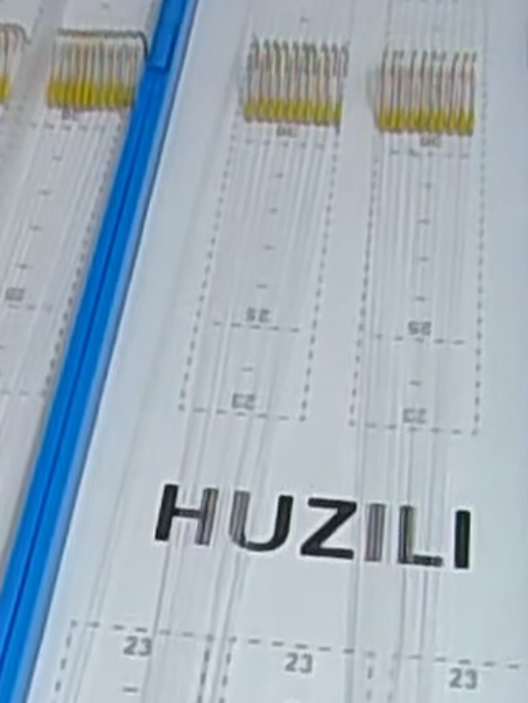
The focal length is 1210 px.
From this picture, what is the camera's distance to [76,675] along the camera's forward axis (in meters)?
0.186

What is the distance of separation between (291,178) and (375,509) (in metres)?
0.080

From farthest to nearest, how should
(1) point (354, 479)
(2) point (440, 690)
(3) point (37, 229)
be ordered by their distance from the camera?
(3) point (37, 229) → (1) point (354, 479) → (2) point (440, 690)

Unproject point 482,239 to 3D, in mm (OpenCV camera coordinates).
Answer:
(43, -22, 239)

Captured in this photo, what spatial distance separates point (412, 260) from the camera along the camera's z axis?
0.235 m

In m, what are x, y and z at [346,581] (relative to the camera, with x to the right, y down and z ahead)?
(0.013, 0.038, 0.195)

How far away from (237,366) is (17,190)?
66mm

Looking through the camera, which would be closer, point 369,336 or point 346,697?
point 346,697

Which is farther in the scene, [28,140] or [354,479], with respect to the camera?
[28,140]

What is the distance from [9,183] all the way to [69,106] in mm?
24

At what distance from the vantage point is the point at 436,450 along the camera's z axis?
21.0 centimetres

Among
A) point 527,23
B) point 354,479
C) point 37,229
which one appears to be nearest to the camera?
point 354,479

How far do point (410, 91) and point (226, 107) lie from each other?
1.56 inches

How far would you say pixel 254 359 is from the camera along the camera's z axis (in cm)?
22.3

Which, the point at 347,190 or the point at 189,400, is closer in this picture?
the point at 189,400

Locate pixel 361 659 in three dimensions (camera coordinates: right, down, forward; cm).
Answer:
(1.5, 4.8, 18.5)

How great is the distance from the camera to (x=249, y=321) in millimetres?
229

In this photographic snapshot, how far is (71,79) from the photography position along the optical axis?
0.267 metres

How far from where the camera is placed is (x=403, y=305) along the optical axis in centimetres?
22.9

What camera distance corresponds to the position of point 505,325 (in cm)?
22.5

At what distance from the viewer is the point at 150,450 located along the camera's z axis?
0.212m

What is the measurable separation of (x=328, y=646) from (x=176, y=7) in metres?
0.152

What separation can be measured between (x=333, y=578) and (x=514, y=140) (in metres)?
0.109
